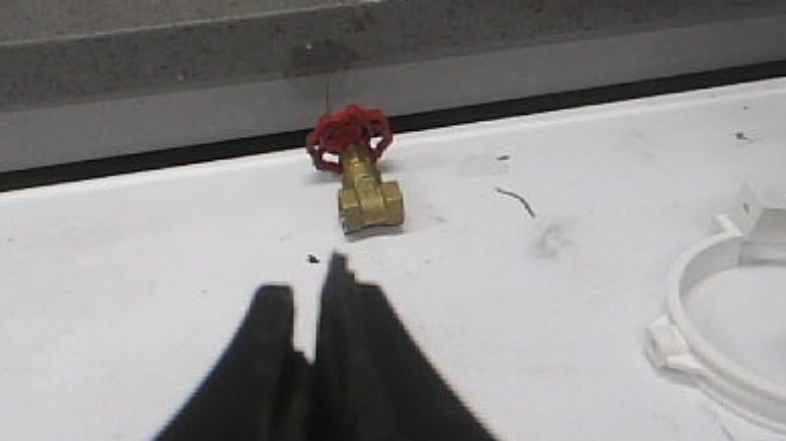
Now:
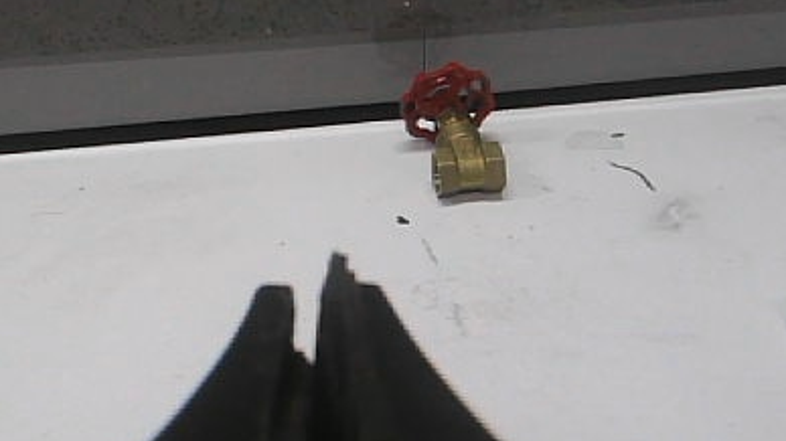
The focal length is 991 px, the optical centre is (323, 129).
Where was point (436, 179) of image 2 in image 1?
[342, 216]
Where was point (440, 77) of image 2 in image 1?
[343, 119]
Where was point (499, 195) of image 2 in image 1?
[398, 228]
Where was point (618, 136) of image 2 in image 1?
[504, 159]
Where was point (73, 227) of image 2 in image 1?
[6, 283]
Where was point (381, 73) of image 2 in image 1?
[288, 108]
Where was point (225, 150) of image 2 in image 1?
[145, 190]
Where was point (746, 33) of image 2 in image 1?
[615, 55]
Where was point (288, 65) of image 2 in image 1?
[200, 106]
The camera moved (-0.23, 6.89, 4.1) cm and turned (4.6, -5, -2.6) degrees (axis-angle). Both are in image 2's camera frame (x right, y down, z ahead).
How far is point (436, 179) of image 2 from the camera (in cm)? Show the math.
Same point in image 1: (342, 216)
Lens distortion: small
Without the rotation = (342, 216) rotated by (-4.6, 5, 2.6) degrees = (424, 300)
Disparity in y = 300 - 179 = 121 px
Pixels from centre = 300 - 129 = 171 px
Depth = (focal length * move down - pixels from centre * move ahead) / disparity = (991 * 6.89 - 171 * 4.1) / 121 = (6827.99 - 701.1) / 121 = 6126.89 / 121 = 50.6 cm
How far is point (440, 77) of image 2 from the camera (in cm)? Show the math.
Same point in image 1: (343, 119)
Lens distortion: small
Without the rotation = (343, 119) rotated by (-4.6, 5, 2.6) degrees = (429, 202)
Disparity in y = 202 - 77 = 125 px
Pixels from centre = 202 - 129 = 73 px
Depth = (focal length * move down - pixels from centre * move ahead) / disparity = (991 * 6.89 - 73 * 4.1) / 125 = (6827.99 - 299.3) / 125 = 6528.69 / 125 = 52.2 cm
